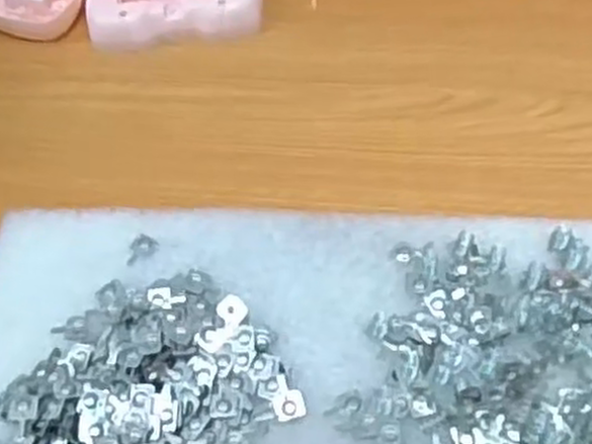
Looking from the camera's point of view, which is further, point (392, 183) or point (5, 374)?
point (392, 183)

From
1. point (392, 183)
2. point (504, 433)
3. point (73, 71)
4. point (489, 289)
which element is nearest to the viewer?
point (504, 433)

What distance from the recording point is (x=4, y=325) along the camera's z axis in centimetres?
30.4

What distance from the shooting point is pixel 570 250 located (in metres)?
0.312

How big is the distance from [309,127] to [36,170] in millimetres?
123

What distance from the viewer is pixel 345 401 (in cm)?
28.2

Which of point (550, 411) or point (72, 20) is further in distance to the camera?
point (72, 20)

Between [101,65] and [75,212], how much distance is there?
0.095m

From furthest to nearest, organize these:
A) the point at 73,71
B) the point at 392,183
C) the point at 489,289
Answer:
1. the point at 73,71
2. the point at 392,183
3. the point at 489,289

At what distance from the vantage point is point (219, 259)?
1.047 feet

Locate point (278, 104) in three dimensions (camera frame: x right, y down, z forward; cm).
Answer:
(-0.8, -5.4, 37.6)

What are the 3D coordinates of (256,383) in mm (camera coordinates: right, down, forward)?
(-14, 56, 286)

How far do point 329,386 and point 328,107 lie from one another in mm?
141

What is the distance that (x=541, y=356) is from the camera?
11.25 inches

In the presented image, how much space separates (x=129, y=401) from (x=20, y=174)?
12.9cm

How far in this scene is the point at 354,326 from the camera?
0.300 meters

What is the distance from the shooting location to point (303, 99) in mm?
378

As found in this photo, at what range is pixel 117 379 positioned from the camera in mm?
286

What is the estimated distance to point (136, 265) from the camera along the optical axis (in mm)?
318

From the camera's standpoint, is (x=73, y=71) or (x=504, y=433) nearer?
(x=504, y=433)

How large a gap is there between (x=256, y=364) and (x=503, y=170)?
0.140 m

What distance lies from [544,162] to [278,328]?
0.141 meters

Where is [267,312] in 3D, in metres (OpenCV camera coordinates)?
(-0.011, 0.033, 0.304)
